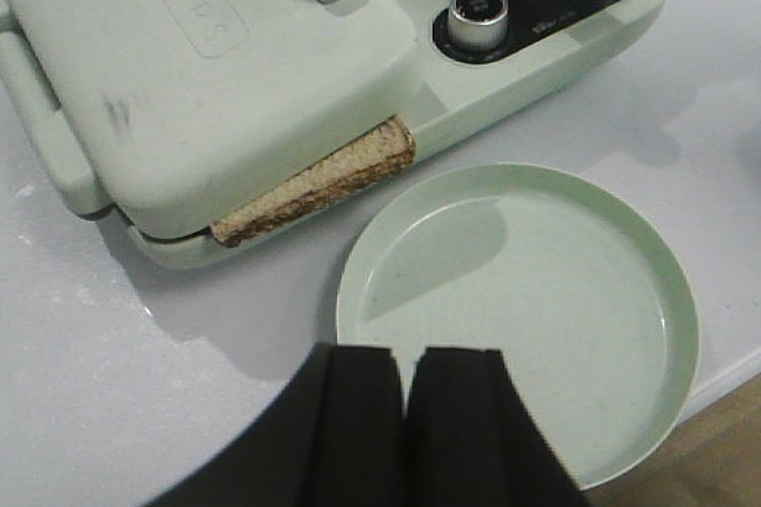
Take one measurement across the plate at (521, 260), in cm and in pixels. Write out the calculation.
True span ~ 18.1 cm
Opposite edges: (379, 215), (687, 393)
Apparent span = sqrt((687 - 379)**2 + (393 - 215)**2) = 356 px
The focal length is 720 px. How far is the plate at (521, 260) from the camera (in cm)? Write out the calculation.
Depth = focal length * true span / apparent span = 720 * 18.1 / 356 = 36.6 cm
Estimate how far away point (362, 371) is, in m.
0.105
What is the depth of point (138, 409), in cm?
36.8
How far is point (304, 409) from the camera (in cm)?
9.3
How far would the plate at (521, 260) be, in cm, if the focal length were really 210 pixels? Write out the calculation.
Depth = focal length * true span / apparent span = 210 * 18.1 / 356 = 10.7 cm
